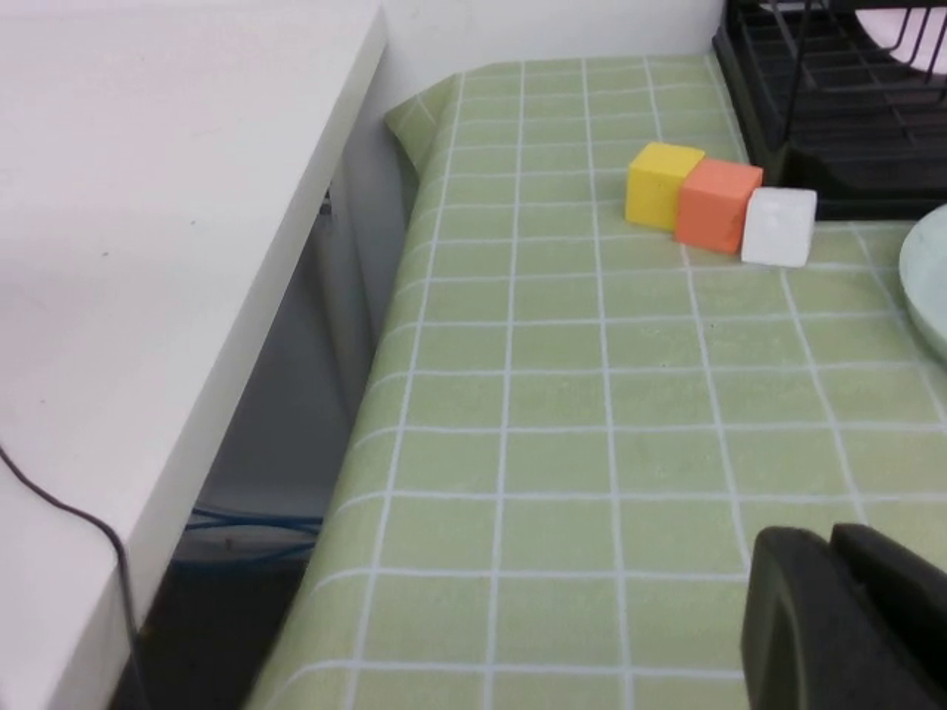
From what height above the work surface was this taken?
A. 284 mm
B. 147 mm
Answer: A
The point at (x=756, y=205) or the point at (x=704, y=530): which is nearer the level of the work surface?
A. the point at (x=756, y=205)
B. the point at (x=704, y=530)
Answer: B
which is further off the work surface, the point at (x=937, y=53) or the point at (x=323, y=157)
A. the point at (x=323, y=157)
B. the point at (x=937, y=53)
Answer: B
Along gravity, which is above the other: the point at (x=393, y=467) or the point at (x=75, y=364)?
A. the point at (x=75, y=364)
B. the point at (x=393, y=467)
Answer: A
